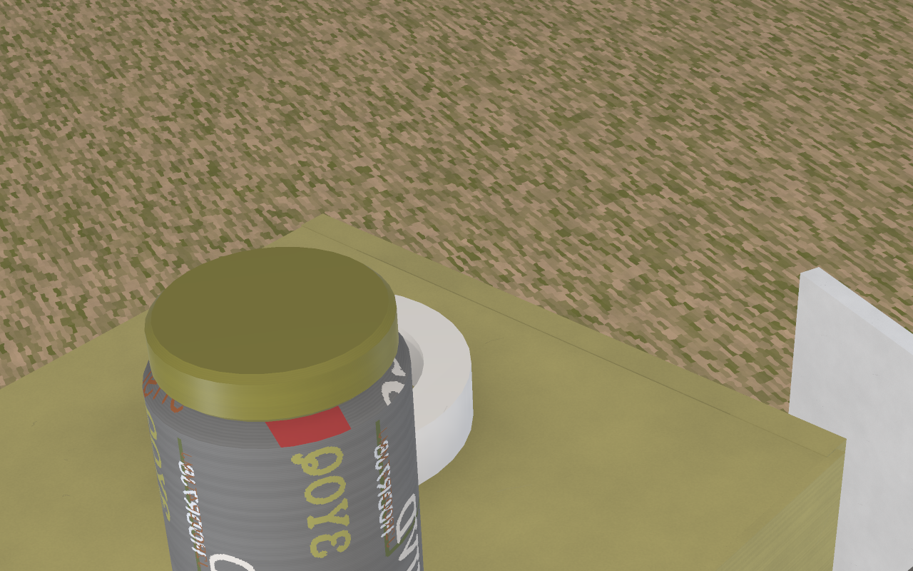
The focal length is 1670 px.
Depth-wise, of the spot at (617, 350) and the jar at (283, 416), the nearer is the jar at (283, 416).
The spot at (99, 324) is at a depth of 3.40 metres.
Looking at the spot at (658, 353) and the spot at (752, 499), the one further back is the spot at (658, 353).
